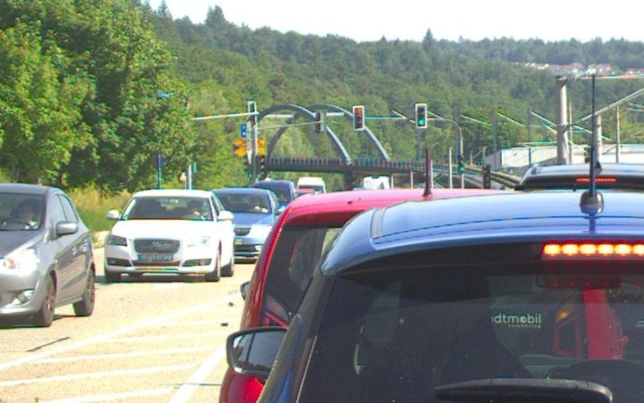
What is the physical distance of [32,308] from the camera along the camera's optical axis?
29151 millimetres

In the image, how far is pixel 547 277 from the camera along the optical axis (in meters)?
5.55

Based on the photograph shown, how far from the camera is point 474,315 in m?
6.39

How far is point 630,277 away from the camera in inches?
218

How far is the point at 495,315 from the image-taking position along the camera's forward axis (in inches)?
249

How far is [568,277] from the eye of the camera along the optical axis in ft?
18.1

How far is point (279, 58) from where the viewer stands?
17.5 feet

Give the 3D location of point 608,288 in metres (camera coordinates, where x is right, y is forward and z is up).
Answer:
(0.57, 5.61, -0.17)

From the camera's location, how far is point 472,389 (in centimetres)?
653

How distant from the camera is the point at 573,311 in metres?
5.36
